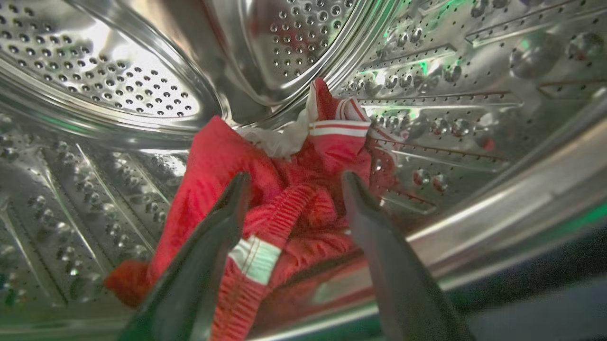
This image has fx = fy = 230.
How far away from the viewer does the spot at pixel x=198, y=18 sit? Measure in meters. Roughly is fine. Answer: 0.26
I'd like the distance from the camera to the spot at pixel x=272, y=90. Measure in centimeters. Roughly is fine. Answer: 36
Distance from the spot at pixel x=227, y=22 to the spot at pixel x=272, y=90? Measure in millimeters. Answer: 109
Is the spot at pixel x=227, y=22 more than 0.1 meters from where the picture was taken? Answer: Yes
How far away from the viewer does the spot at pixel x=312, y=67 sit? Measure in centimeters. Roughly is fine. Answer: 34
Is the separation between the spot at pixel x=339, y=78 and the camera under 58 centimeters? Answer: Yes
